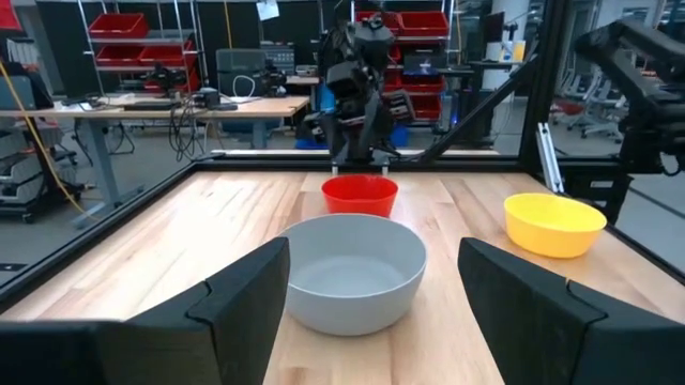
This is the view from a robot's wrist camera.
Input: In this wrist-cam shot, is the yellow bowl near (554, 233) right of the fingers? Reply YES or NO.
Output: YES
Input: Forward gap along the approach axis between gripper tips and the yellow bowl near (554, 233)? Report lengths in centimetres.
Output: 28.6 cm
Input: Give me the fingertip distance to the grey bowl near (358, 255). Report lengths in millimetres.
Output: 322 mm
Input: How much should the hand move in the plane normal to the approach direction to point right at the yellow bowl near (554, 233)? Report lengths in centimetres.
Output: right by 24.7 cm; down by 13.3 cm
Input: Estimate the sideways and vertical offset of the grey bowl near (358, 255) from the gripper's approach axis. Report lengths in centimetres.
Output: right by 0.4 cm; down by 15.9 cm
